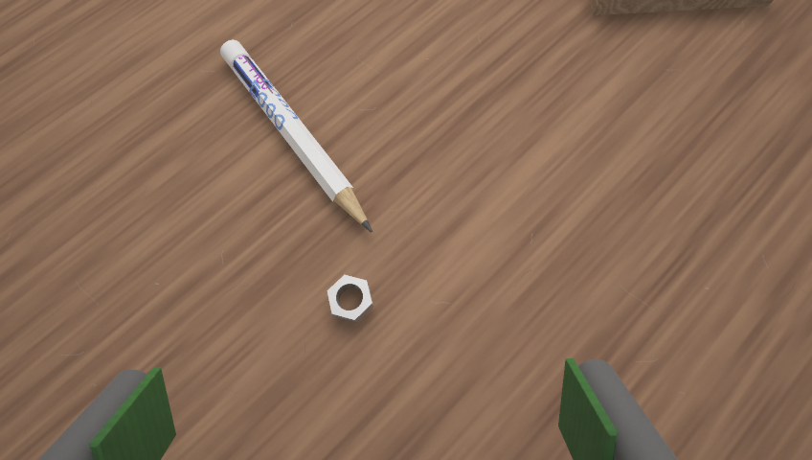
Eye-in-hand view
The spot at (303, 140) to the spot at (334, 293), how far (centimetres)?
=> 7 cm
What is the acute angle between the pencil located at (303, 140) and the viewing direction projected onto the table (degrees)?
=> 34 degrees
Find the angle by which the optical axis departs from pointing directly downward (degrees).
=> 19 degrees
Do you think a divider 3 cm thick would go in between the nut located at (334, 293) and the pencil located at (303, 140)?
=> no
